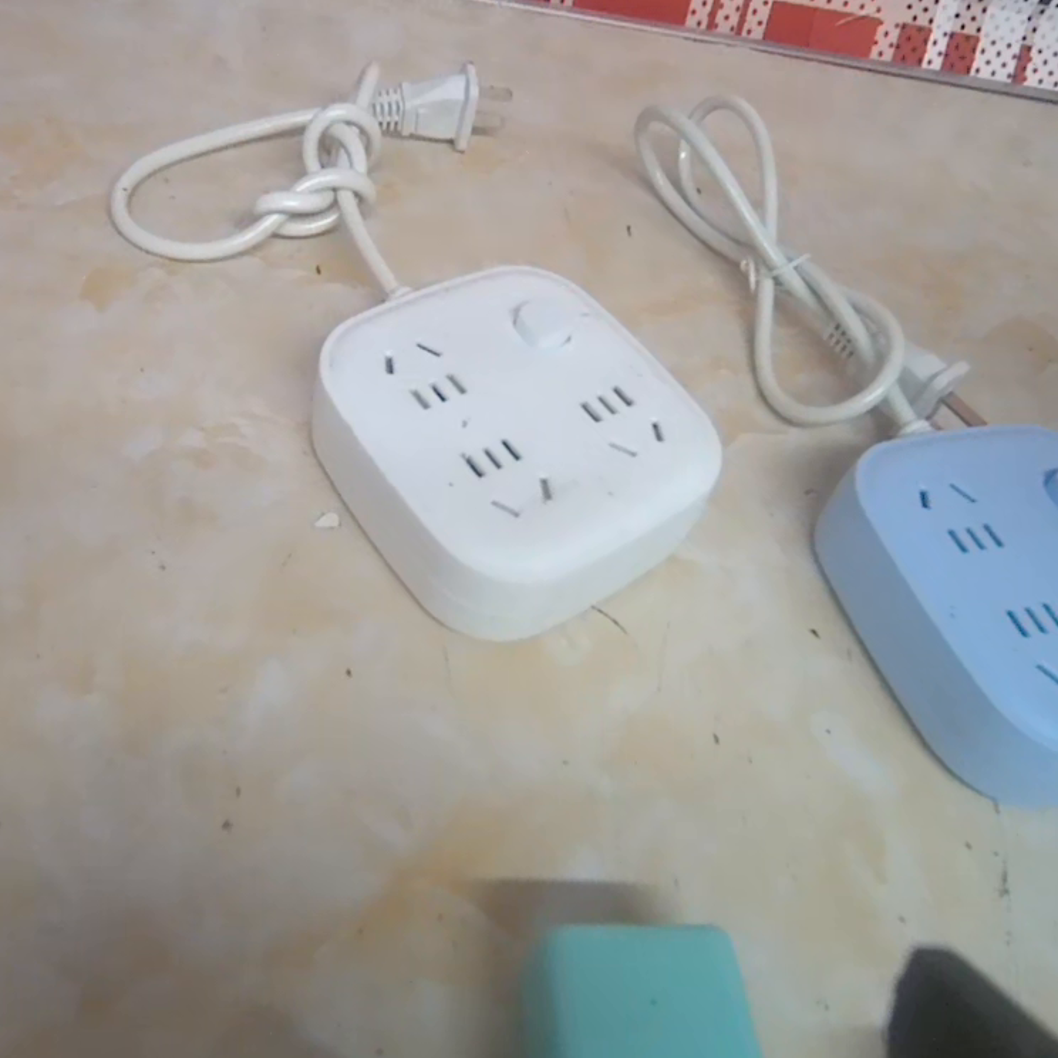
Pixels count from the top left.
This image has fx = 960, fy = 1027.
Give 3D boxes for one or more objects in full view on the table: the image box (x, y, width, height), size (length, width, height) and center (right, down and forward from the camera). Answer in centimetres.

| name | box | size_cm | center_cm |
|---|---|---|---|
| white power strip | [111, 65, 610, 575] | [21.3, 14.2, 3.4] | [-3.6, -6.4, 29.7] |

